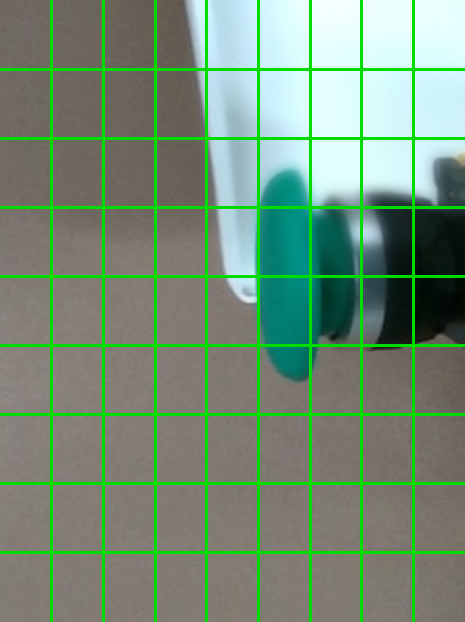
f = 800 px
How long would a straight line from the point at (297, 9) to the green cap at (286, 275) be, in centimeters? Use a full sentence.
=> Measured in 3D, the distance from the point at (297, 9) to the green cap at (286, 275) is 14.4 centimetres.
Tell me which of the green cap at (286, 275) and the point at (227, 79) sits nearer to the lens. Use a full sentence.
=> Out of the green cap at (286, 275) and the point at (227, 79), closest to the camera is the green cap at (286, 275).
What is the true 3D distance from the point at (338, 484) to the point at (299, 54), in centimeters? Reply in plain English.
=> Straight-line distance, the point at (338, 484) to the point at (299, 54): 18.0 centimetres.
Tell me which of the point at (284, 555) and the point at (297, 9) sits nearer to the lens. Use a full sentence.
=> Of the point at (284, 555) and the point at (297, 9), the one in front from the camera's view is the point at (297, 9).
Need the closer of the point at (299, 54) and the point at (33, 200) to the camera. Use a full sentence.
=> In the depth comparison of the point at (299, 54) and the point at (33, 200), the closer one is the point at (299, 54).
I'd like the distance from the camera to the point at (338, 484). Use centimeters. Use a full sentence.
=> In camera coordinates, the point at (338, 484) has a depth of 34.2 centimetres.
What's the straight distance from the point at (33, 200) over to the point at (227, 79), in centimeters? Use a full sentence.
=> The distance from the point at (33, 200) to the point at (227, 79) is 11.7 centimetres.
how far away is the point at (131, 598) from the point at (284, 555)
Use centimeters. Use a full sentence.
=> The actual distance between the point at (284, 555) and the point at (131, 598) is close to 6.4 centimetres.
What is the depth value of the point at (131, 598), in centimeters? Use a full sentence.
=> The point at (131, 598) has a depth from the camera of 33.1 centimetres.
